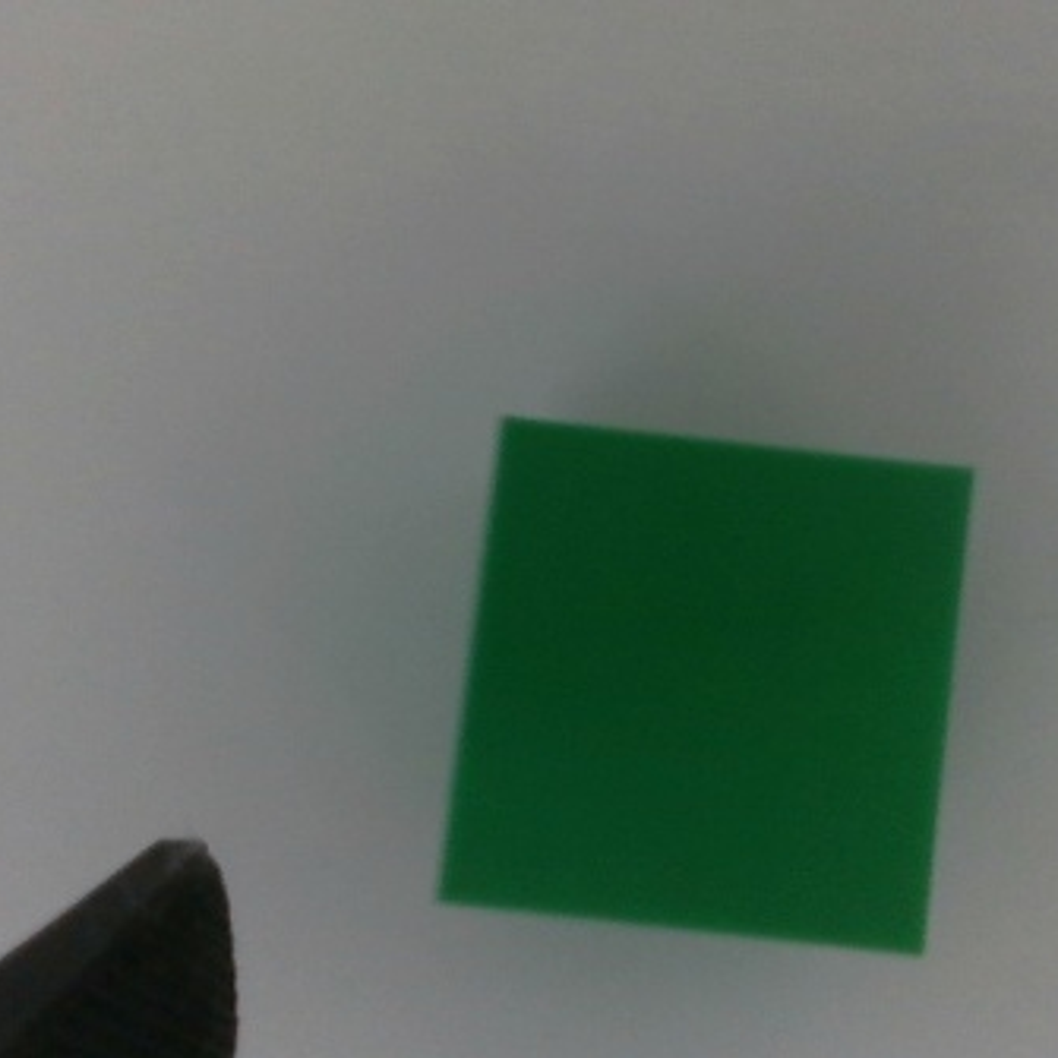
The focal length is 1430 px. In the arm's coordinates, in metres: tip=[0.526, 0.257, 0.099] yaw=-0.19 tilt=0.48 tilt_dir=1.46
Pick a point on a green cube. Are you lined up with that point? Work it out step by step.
Green cube: pixel (696, 775)
Going straight down, the gripper lands at: (664, 911)
Gap right in the image ≈ 0.004 m
Gap up in the image ≈ 0.013 m
Image right, in the arm's axes = (cos(yaw), sin(yaw)) = (cos(-0.19), sin(-0.19)) = (0.982, -0.189)
Image up, in the arm's axes = (-sin(yaw), cos(yaw)) = (0.189, 0.982)
Move = gap right * image right + gap up * image up = 0.004 * (0.982, -0.189) + 0.013 * (0.189, 0.982) = (0.006, 0.012) m
Goal = tip + move = (0.526, 0.257) + (0.006, 0.012) = (0.532, 0.269) m
Distance to move = sqrt(0.006^2 + 0.012^2) = 0.013 m
Lined up (within 0.02 m)? 0.013 < 0.02, so yes
